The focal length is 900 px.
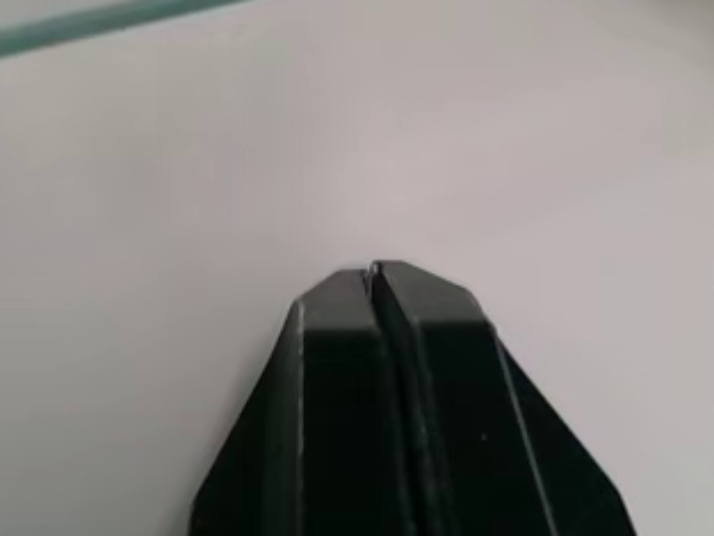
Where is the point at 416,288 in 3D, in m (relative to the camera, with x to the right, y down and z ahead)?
(0.006, 0.002, 0.085)

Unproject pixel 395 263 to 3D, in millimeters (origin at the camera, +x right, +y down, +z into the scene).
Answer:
(4, -1, 93)

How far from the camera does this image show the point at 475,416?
0.07m

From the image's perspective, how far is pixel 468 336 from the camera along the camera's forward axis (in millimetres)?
75

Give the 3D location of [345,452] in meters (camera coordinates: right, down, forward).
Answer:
(-0.001, 0.013, 0.065)

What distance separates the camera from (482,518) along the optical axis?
61 mm

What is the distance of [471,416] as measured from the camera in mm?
68

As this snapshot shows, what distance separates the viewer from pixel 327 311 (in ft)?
0.26

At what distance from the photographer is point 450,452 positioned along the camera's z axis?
0.213ft

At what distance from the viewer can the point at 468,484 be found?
63 millimetres

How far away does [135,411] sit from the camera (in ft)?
0.30

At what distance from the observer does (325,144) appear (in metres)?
0.11
